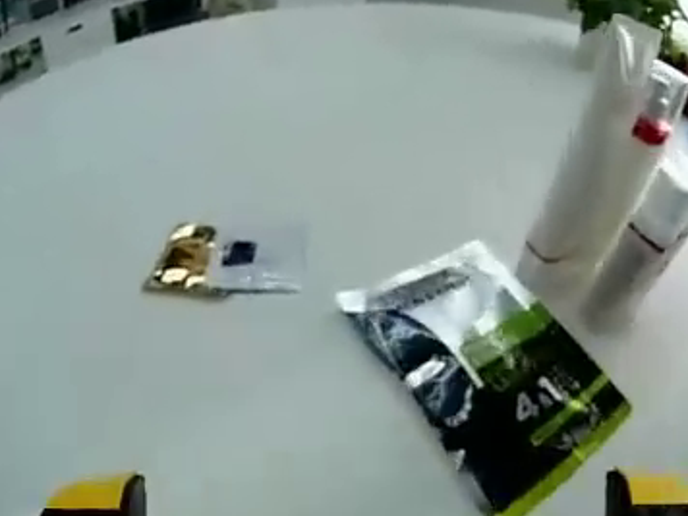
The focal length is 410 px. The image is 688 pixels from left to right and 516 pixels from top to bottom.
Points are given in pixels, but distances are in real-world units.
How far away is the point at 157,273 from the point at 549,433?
0.263 m

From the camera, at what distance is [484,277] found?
0.261m

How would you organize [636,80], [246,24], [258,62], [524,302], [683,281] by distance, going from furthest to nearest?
1. [246,24]
2. [258,62]
3. [683,281]
4. [524,302]
5. [636,80]

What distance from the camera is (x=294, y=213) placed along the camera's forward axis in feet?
1.007

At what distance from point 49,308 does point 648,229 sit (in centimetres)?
38.4

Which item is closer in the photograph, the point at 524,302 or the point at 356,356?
the point at 356,356

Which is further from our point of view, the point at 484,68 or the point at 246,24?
the point at 246,24

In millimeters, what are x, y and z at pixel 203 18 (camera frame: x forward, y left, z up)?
(2477, 1016, 1755)

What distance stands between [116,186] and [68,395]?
211 millimetres

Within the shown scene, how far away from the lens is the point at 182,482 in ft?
0.543

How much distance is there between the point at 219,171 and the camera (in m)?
0.348

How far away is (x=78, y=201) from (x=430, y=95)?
1.377ft

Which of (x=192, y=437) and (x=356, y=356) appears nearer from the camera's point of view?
(x=192, y=437)

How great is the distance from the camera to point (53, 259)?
270 millimetres

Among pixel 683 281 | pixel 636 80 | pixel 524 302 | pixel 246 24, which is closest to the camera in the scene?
pixel 636 80

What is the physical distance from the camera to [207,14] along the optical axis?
2.508 meters

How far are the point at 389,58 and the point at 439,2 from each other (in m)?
2.613

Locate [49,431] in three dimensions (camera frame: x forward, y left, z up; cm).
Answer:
(17.4, 17.2, -9.3)

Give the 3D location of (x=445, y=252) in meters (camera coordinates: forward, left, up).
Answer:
(0.282, -0.071, 0.005)

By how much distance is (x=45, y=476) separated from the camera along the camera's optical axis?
0.510ft

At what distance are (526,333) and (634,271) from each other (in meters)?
0.078

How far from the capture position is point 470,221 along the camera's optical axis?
0.308 meters

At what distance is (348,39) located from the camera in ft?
2.233
